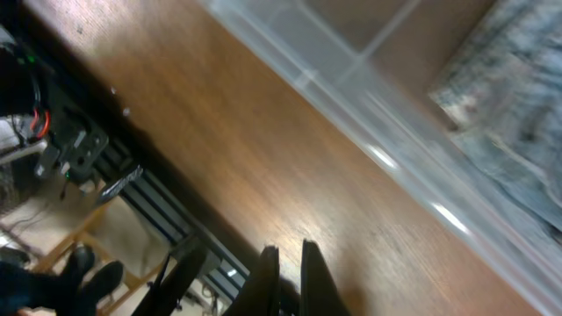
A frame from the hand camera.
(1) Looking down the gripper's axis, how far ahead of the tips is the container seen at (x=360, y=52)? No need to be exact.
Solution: 17 cm.
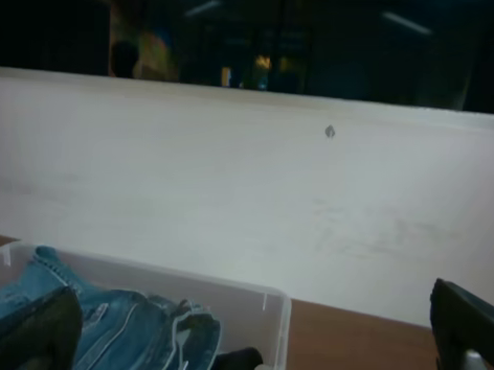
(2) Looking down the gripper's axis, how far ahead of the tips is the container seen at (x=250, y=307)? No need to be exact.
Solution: 25 cm.
